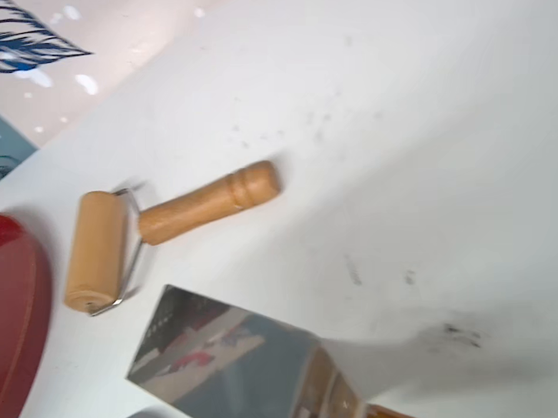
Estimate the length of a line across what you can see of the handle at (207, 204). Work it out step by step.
True size ≈ 11.5 cm
Edges: (140, 234), (276, 175)
Size in pixels = √((276 - 140)² + (234 - 175)²) = 148 px
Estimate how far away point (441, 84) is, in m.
0.272
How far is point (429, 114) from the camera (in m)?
0.266
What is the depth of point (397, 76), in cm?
29.3
